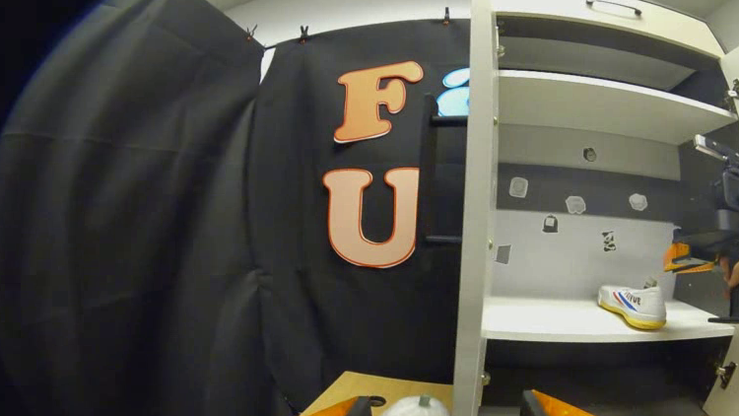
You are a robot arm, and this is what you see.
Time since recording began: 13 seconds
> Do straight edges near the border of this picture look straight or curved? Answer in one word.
Curved
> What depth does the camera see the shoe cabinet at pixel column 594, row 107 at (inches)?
It's about 19.1in away.
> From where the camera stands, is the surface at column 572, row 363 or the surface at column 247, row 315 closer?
The surface at column 572, row 363, it seems.
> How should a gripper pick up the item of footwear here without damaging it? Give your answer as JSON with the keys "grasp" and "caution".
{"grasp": "close gently around the sides of the shoe near the heel or opening", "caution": "avoid crushing the soft upper and lift clear of the shelf before pulling out"}
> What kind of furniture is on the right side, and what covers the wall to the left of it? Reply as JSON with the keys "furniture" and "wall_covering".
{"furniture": "open white cabinet with shelves", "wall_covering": "black fabric"}
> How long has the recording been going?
13 seconds
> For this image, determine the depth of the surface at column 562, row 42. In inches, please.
20.6in or so.
